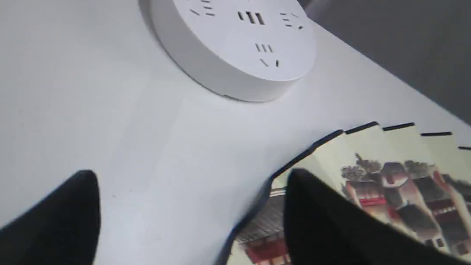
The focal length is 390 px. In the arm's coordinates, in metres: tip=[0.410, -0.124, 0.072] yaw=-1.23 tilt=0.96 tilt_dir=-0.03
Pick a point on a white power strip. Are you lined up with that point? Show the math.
White power strip: at (233, 29)
Spot straight below the gripper: (99, 250)
Error right in the picture ≈ 0.083 m
Error up in the picture ≈ 0.162 m
Picture right, in the arm's axes = (cos(yaw), sin(yaw)) = (cos(-1.23), sin(-1.23)) = (0.334, -0.942)
Picture up, in the arm's axes = (-sin(yaw), cos(yaw)) = (0.942, 0.334)
Move = error right * picture right + error up * picture up = 0.083 * (0.334, -0.942) + 0.162 * (0.942, 0.334) = (0.180, -0.024) m
Goal = tip + move = (0.410, -0.124) + (0.180, -0.024) = (0.590, -0.148) m
Length of the move = sqrt(0.180^2 + (-0.024)^2) = 0.182 m
Lined up (within 0.02 m)? 0.182 >= 0.02, so no
